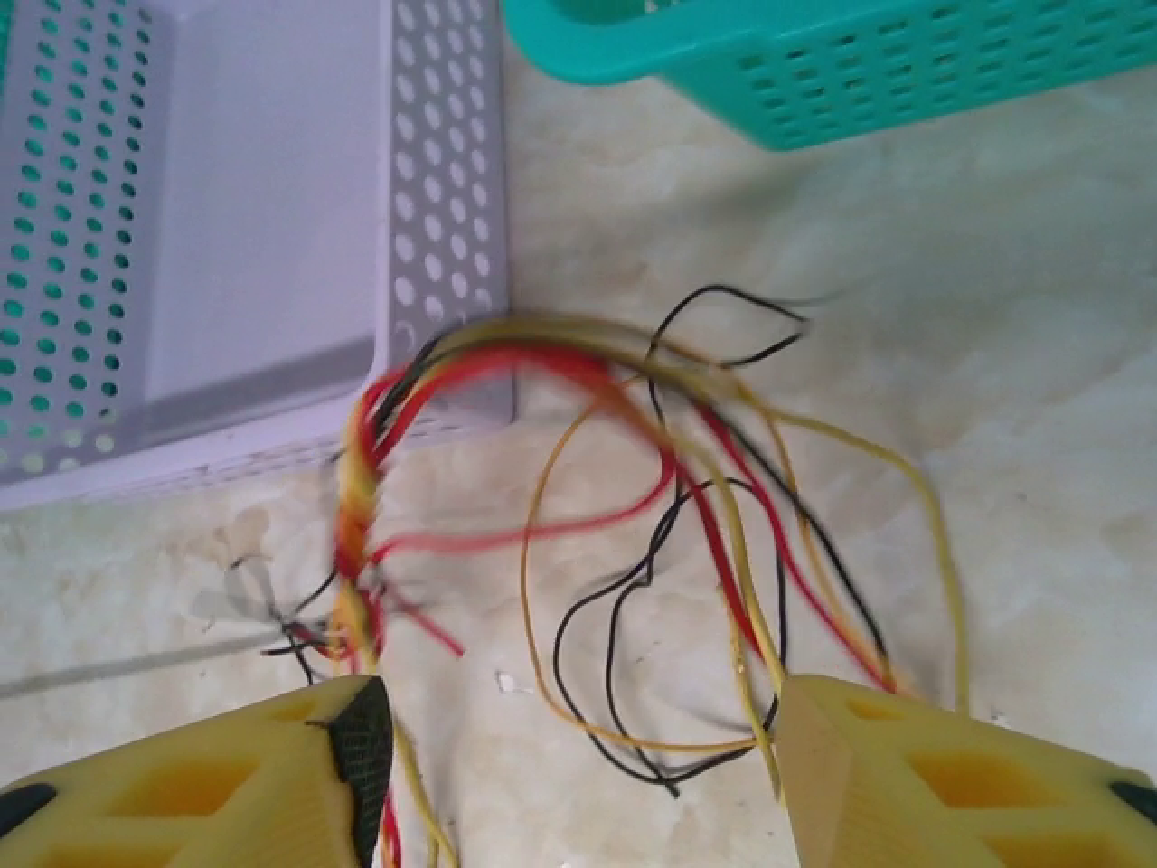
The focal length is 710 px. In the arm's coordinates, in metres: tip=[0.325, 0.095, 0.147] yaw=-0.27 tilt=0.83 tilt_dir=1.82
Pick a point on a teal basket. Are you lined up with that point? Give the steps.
Teal basket: pixel (801, 73)
Where the gripper would land if lowered straight down: (801, 656)
Error right in the image ≈ 0.025 m
Error up in the image ≈ 0.146 m
Image right, in the arm's axes = (cos(yaw), sin(yaw)) = (cos(-0.27), sin(-0.27)) = (0.964, -0.267)
Image up, in the arm's axes = (-sin(yaw), cos(yaw)) = (0.267, 0.964)
Move = error right × image right + error up × image up = 0.025 × (0.964, -0.267) + 0.146 × (0.267, 0.964) = (0.063, 0.134) m
Target = tip + move = (0.325, 0.095) + (0.063, 0.134) = (0.388, 0.229) m
Length of the move = √(0.063² + 0.134²) = 0.148 m
Lined up (within 0.02 m)? 0.148 ≥ 0.02, so no
